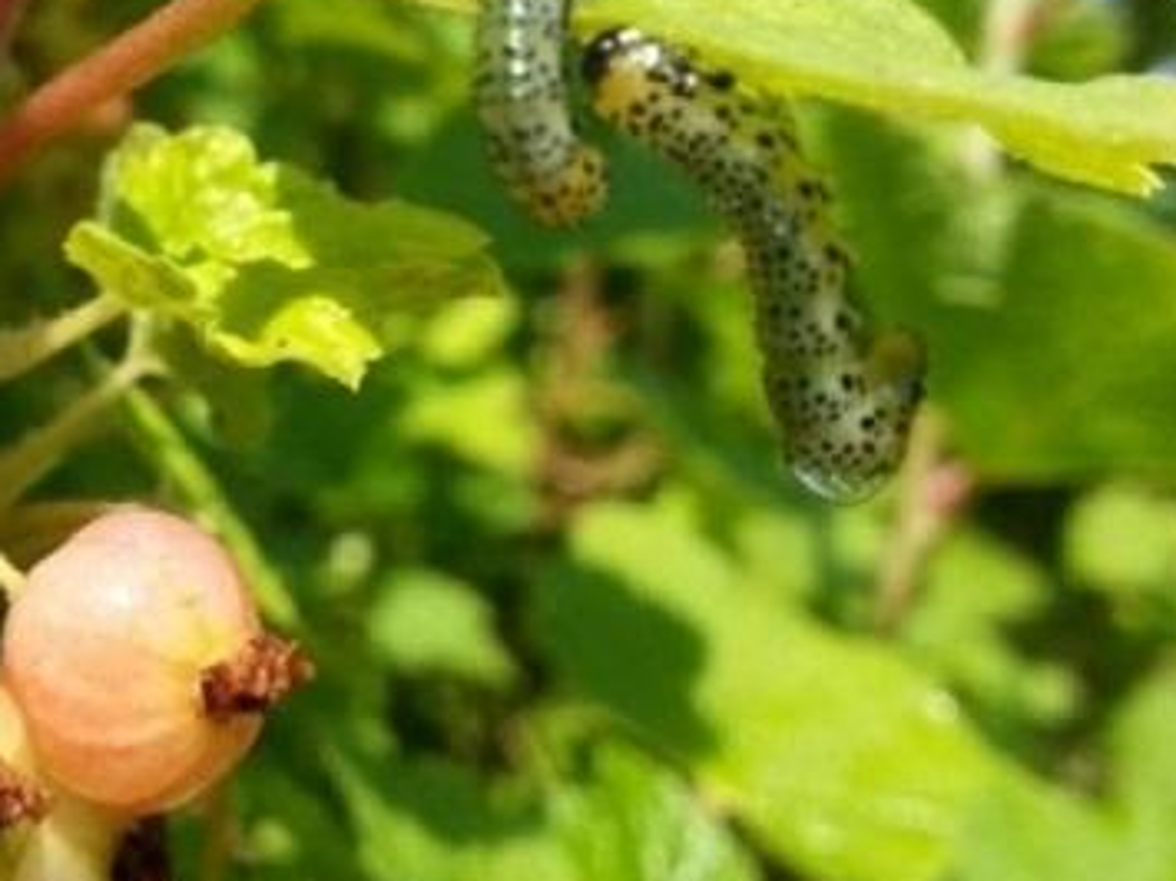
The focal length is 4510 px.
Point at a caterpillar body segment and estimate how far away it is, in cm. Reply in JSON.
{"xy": [783, 259], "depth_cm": 16.0}
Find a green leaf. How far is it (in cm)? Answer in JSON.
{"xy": [1065, 316], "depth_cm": 24.2}
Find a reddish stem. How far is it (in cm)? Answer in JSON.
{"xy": [91, 91], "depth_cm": 15.4}
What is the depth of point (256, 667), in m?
0.14
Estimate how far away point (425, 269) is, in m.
0.16
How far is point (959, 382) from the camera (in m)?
0.25
